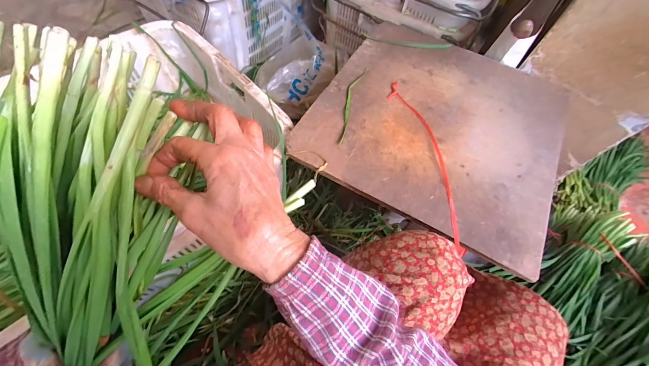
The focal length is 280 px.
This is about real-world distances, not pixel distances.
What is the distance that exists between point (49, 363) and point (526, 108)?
2.381 ft

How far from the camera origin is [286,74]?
0.753 meters

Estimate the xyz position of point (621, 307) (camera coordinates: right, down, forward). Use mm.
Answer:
(632, 264, 587)

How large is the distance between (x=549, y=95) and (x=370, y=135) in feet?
1.231

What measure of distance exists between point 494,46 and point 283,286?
67.9 centimetres

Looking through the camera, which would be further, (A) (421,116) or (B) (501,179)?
(A) (421,116)

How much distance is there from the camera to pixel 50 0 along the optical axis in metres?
1.202

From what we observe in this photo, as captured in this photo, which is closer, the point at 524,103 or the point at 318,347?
the point at 318,347

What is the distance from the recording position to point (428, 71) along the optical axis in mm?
563

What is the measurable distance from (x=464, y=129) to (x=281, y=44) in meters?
0.806

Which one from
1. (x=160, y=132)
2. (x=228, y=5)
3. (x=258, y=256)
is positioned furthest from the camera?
(x=228, y=5)

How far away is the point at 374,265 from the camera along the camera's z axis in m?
0.367

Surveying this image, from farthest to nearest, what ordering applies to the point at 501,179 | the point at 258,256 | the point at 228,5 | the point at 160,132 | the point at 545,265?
the point at 228,5
the point at 545,265
the point at 501,179
the point at 160,132
the point at 258,256

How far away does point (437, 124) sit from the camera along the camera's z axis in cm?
50.0

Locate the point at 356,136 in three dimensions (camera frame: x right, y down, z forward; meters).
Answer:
(0.055, -0.080, 0.476)

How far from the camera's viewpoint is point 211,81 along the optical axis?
2.184ft

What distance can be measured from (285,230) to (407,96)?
0.429m

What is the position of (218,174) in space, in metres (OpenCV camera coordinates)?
(-0.072, -0.006, 0.188)

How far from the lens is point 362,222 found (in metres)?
0.765

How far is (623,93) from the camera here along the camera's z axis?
0.522 meters

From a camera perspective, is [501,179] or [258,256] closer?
[258,256]

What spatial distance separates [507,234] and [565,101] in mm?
331

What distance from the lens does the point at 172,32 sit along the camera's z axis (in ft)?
2.054
